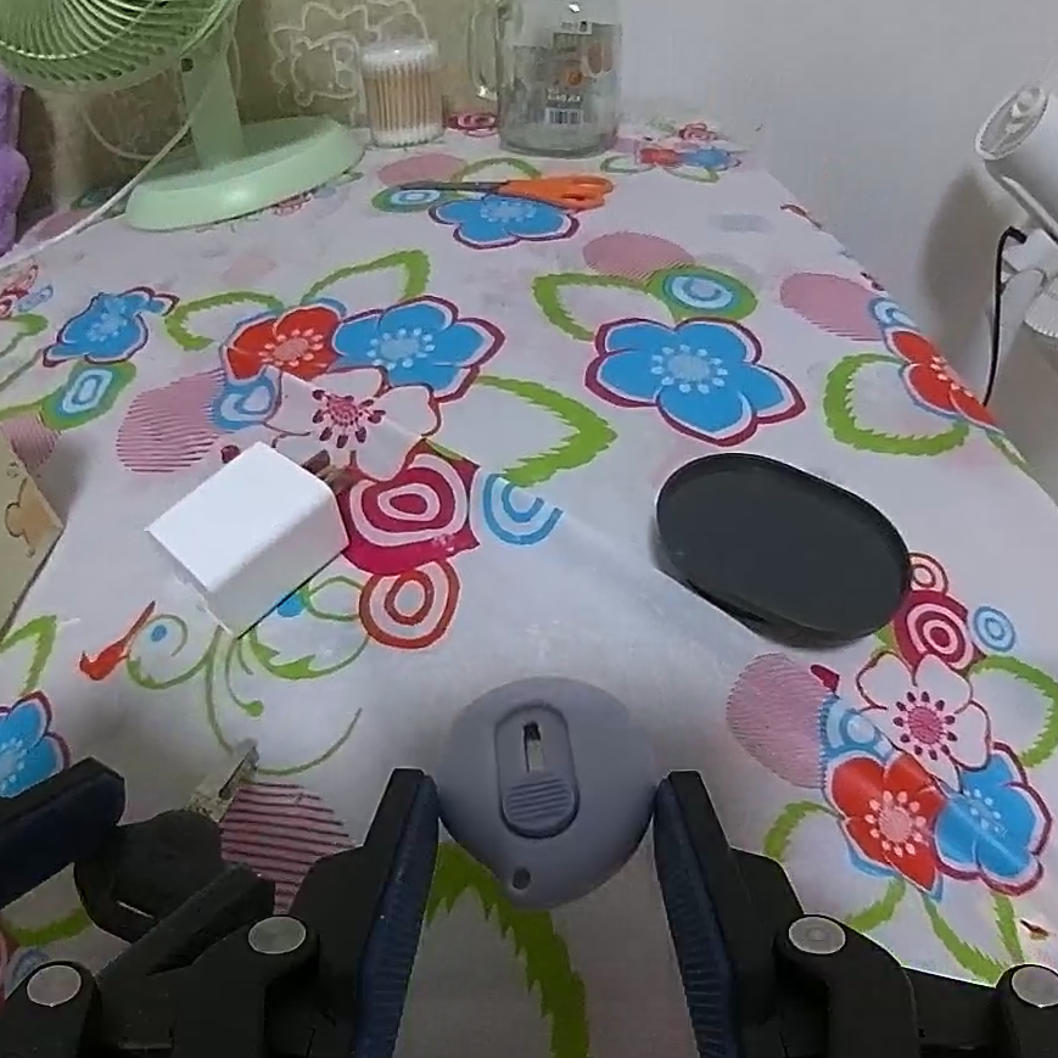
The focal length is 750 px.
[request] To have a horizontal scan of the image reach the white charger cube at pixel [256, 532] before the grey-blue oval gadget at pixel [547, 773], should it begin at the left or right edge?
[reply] Left
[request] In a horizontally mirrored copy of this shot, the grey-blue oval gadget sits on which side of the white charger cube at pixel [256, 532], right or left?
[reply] Left
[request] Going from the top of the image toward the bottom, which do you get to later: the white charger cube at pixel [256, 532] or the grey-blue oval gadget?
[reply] The grey-blue oval gadget
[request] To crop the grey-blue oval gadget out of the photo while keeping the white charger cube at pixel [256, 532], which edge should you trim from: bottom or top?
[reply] Bottom
